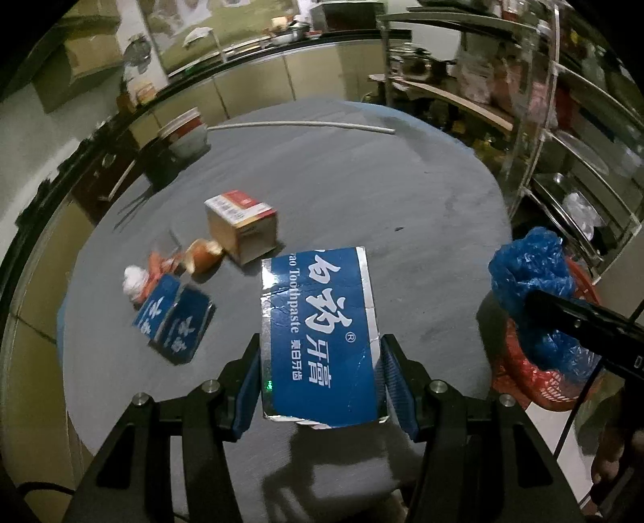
Looking at the tan carton seen at column 242, row 225 and the blue toothpaste box seen at column 320, row 338, the one further back is the tan carton.
Taking depth into account, the round grey table seen at column 362, row 193 and the white strip seen at column 302, row 123 are 0.29 meters apart.
Looking at the white strip seen at column 302, row 123 and the white wad seen at column 135, row 278, the camera sits closer to the white wad.
Of the bag seen at column 531, row 278 and the round grey table seen at column 362, row 193, the more remote from the camera is the round grey table.
Of the spot at pixel column 491, row 378 and the spot at pixel column 325, row 208, the shallower in depth is the spot at pixel column 491, row 378.
The range from the camera to the spot at pixel column 116, row 269 is 0.32 meters.
